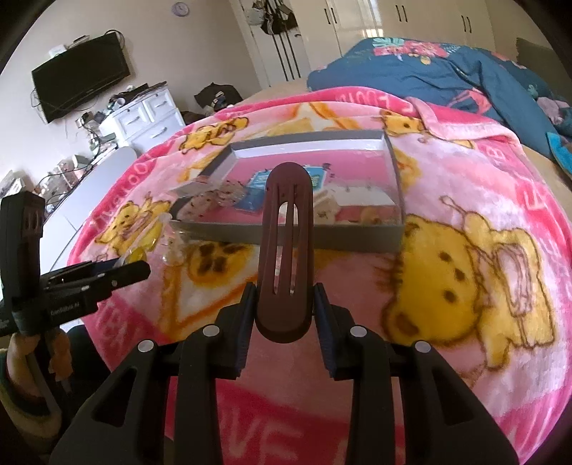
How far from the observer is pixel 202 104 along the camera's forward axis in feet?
6.18

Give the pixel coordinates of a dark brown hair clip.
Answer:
(286, 250)

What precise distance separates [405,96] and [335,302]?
51.7 cm

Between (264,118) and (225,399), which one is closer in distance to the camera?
(225,399)

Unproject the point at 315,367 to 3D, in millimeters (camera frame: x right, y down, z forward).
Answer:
(23, 99, 142)

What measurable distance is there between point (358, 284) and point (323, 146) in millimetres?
272

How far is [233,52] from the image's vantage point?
7.118 feet

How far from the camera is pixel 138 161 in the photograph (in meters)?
0.53

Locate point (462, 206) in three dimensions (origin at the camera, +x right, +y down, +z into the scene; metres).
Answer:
(0.220, -0.036, 0.203)

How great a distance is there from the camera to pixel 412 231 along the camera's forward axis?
0.21 m

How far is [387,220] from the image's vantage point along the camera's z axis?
0.21m

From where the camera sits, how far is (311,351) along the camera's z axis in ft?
0.50

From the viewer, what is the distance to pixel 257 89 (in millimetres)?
2854

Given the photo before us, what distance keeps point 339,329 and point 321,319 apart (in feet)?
0.04

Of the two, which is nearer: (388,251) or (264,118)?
(388,251)

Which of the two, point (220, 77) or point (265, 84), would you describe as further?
point (265, 84)

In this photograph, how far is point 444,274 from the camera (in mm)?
159

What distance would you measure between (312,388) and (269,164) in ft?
1.15
